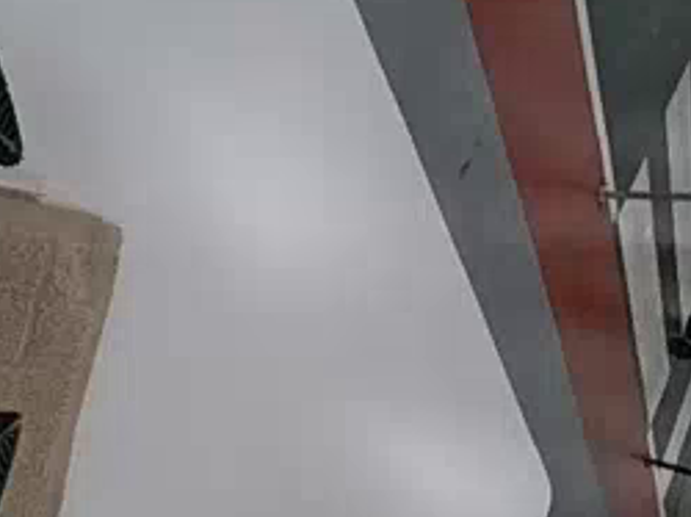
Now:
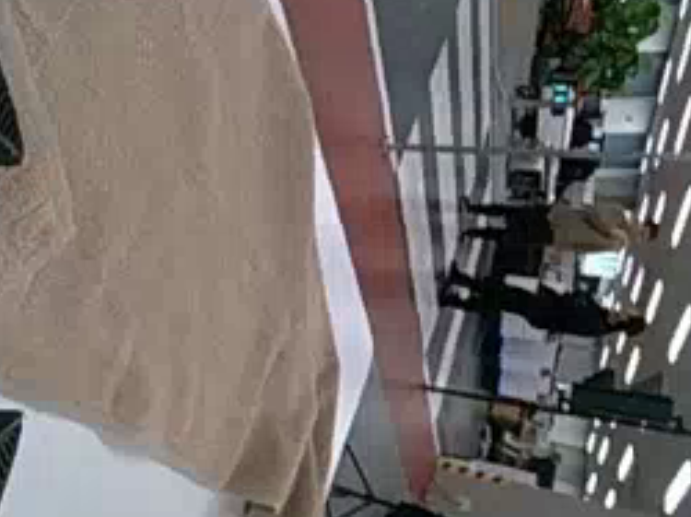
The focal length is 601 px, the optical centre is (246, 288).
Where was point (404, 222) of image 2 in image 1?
[626, 270]
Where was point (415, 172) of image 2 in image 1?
[642, 220]
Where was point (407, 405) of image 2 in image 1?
[625, 479]
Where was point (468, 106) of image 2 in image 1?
out of view
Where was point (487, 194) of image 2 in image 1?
out of view
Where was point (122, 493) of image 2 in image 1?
out of view
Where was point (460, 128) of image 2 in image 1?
out of view
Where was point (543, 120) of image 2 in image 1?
out of view
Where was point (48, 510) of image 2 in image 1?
out of view
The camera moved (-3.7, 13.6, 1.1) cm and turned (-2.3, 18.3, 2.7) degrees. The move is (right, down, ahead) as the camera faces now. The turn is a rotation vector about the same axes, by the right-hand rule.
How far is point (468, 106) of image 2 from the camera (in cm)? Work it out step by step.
Match in image 1: out of view, so can't triangulate
Depth ≈ 569.3 cm
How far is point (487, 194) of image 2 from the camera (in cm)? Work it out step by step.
Match in image 1: out of view, so can't triangulate
Depth ≈ 755.1 cm
